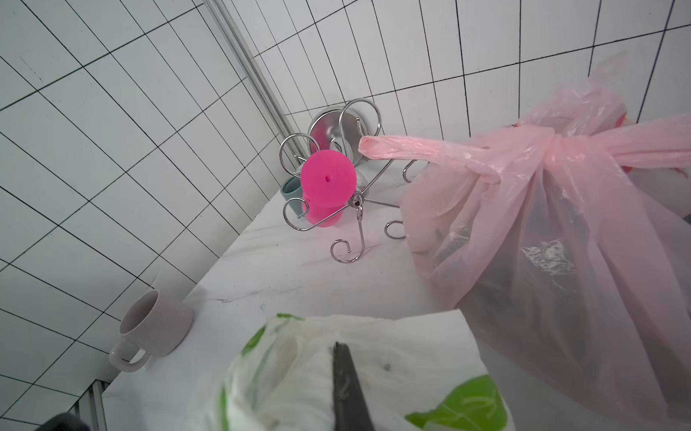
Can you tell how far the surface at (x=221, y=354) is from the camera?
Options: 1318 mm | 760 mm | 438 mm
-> 438 mm
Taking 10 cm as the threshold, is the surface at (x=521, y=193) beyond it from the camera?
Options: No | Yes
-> Yes
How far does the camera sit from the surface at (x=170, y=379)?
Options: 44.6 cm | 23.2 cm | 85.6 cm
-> 44.6 cm
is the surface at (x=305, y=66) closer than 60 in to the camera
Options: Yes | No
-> Yes
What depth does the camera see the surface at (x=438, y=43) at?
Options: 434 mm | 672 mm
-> 434 mm
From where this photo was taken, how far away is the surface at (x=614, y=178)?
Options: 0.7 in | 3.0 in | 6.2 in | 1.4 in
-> 6.2 in
